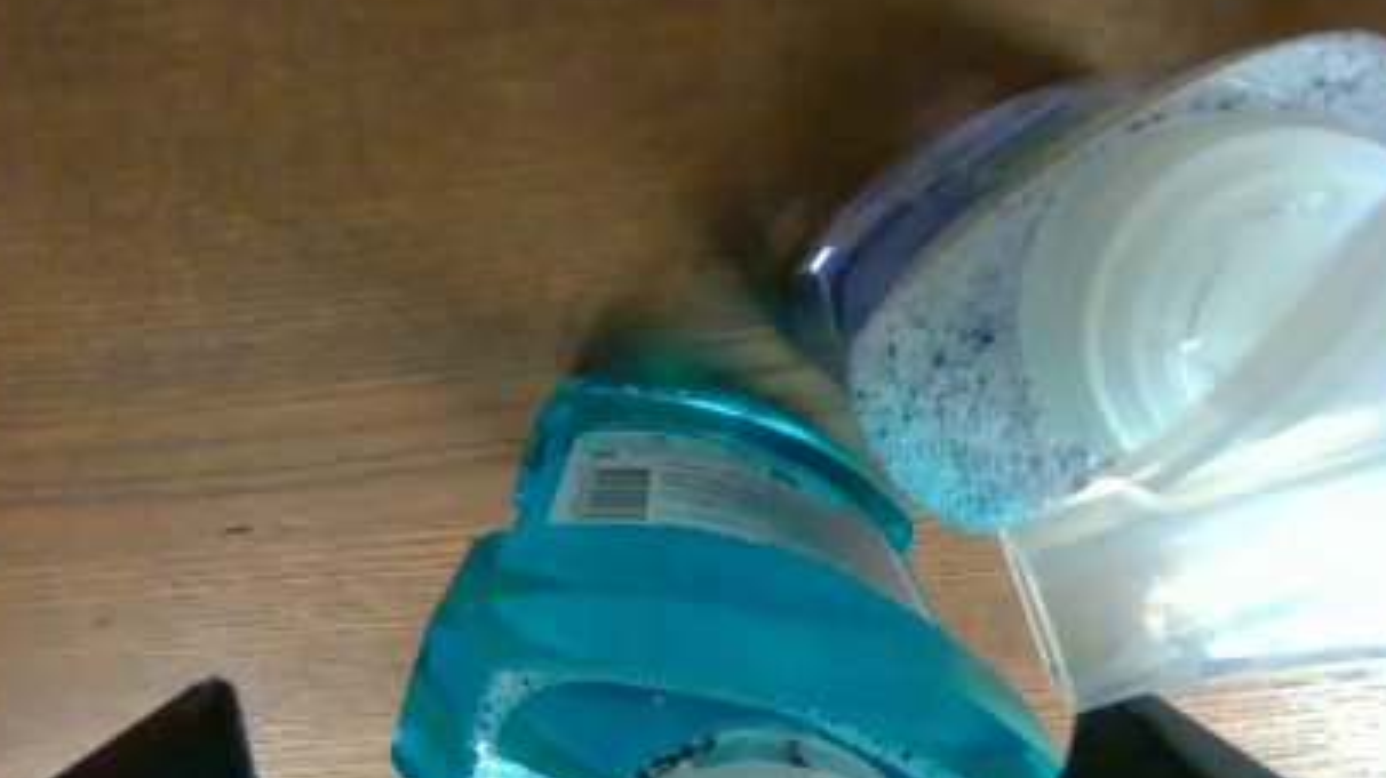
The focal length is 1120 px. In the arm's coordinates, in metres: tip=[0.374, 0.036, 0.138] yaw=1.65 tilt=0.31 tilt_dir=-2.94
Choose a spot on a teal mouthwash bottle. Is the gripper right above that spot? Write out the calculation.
Teal mouthwash bottle: at (814, 724)
Spot straight below the gripper: (671, 609)
Gap right in the picture ≈ 0.015 m
Gap up in the picture ≈ -0.010 m
Picture right, in the arm's axes = (cos(yaw), sin(yaw)) = (cos(1.65), sin(1.65)) = (-0.079, 0.997)
Picture up, in the arm's axes = (-sin(yaw), cos(yaw)) = (-0.997, -0.079)
Move = gap right × picture right + gap up × picture up = 0.015 × (-0.079, 0.997) + (-0.010) × (-0.997, -0.079) = (0.009, 0.016) m
Target = tip + move = (0.374, 0.036) + (0.009, 0.016) = (0.383, 0.052) m
Distance to move = √(0.009² + 0.016²) = 0.018 m
Lined up (within 0.02 m)? 0.018 < 0.02, so yes
